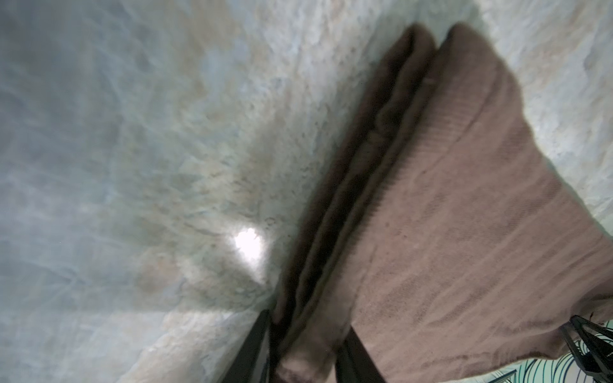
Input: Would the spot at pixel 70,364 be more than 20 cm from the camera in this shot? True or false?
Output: False.
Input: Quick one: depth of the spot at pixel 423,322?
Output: 14.1 cm.
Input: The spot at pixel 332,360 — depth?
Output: 7.7 cm.
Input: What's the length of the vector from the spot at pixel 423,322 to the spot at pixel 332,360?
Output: 9.7 cm.
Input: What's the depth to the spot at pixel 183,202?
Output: 6.1 cm.
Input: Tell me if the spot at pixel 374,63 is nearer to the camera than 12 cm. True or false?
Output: True.
